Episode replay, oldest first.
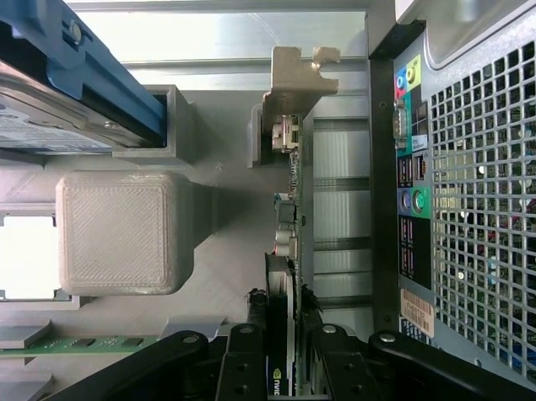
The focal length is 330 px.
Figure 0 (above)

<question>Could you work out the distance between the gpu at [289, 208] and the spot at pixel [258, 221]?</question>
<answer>Approximately 0.067 m</answer>
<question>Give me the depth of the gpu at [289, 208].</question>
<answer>Approximately 0.150 m</answer>
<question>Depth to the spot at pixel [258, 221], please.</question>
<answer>Approximately 0.214 m</answer>
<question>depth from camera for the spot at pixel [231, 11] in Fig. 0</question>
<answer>Approximately 0.218 m</answer>
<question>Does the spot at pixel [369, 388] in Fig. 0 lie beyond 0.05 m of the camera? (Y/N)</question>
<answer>Y</answer>
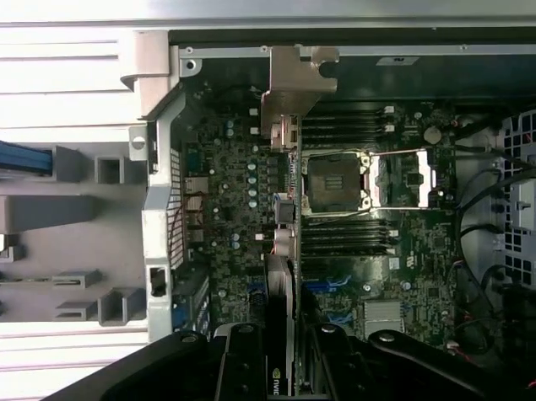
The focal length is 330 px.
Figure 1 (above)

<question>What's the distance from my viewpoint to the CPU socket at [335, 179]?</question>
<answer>Approximately 0.373 m</answer>
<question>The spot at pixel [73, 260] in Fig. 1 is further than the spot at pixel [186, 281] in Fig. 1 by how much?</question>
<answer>Approximately 0.082 m</answer>
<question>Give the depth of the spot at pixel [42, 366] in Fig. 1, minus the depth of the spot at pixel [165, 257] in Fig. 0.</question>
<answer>0.314 m</answer>
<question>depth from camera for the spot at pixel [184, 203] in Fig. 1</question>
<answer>Approximately 0.340 m</answer>
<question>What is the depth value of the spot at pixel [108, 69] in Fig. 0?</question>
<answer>Approximately 0.110 m</answer>
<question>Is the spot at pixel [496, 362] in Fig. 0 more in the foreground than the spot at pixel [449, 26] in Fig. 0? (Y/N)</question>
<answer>Y</answer>
